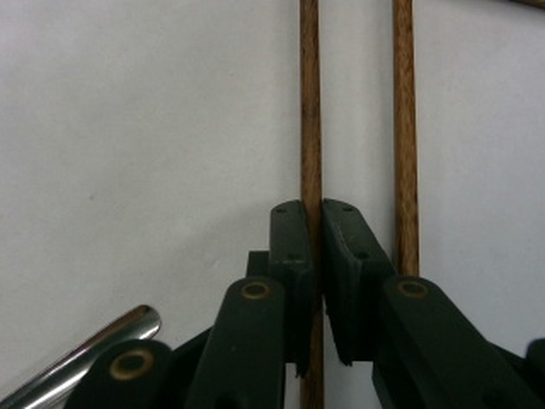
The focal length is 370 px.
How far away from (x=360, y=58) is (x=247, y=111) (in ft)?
0.13

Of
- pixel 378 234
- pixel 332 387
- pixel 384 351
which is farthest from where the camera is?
pixel 378 234

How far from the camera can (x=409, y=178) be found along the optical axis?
11.1 cm

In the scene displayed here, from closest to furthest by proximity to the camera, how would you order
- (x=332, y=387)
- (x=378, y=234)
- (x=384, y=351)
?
(x=384, y=351), (x=332, y=387), (x=378, y=234)

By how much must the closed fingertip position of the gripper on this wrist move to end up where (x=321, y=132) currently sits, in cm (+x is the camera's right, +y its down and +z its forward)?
(0.2, -2.9, 0.3)

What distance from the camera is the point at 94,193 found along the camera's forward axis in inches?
4.35

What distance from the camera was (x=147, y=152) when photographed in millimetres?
113

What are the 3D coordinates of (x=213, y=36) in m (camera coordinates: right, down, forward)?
(-0.019, -0.054, 0.119)

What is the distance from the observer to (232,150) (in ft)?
0.37

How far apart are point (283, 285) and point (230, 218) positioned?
1.73 inches

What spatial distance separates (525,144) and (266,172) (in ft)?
0.28

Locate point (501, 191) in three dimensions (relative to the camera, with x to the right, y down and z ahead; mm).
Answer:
(72, -4, 114)

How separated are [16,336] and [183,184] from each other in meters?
0.06

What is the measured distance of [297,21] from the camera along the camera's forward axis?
0.12m

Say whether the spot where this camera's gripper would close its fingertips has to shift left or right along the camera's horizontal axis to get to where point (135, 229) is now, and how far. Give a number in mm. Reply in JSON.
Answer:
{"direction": "left", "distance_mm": 53}

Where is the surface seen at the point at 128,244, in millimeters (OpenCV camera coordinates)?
(-42, 12, 109)

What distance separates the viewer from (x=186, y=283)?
0.353 ft

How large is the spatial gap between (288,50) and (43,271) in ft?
0.33

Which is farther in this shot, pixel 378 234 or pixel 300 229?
pixel 378 234

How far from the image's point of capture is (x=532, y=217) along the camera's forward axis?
114 millimetres

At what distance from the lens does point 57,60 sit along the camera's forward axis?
0.12 m

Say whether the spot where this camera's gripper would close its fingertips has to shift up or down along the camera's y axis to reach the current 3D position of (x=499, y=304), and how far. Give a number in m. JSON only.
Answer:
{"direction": "down", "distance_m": 0.024}

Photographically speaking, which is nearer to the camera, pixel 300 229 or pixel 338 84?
pixel 300 229

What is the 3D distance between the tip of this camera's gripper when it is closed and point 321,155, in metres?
0.02

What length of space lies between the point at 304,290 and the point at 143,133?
0.07 meters

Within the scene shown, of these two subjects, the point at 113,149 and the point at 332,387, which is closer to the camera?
the point at 332,387

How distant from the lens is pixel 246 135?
0.12 meters
